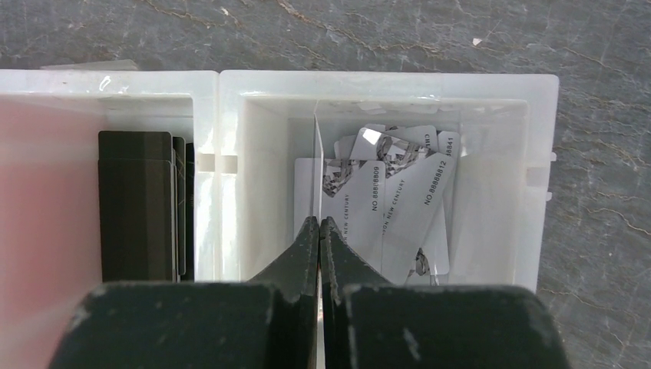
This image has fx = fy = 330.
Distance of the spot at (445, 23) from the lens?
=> Looks like 187 mm.
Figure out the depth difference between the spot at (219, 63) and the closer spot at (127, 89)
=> I'd say 75 mm.
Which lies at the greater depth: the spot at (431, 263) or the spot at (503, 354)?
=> The spot at (431, 263).
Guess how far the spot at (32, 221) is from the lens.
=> Maybe 170 mm.
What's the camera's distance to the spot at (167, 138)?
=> The depth is 195 mm.
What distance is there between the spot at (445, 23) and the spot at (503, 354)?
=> 197 mm or so.
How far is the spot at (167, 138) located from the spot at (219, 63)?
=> 56 mm or so.
